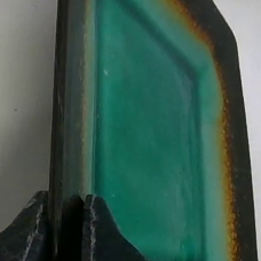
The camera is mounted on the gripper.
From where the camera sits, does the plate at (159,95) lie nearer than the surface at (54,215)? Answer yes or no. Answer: no
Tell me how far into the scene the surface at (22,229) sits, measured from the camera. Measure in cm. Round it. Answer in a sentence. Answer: From the viewpoint of this photo, the surface at (22,229) is 11 cm away.
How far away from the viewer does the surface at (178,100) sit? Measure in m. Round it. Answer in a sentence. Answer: The distance from the camera to the surface at (178,100) is 0.25 m.
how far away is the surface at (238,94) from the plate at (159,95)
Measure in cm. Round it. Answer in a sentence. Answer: The actual distance between the plate at (159,95) and the surface at (238,94) is close to 11 cm.
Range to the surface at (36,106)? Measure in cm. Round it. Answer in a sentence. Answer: Seen from the camera, the surface at (36,106) lies at a depth of 22 cm.
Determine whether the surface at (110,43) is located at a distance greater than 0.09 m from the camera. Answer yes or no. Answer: yes
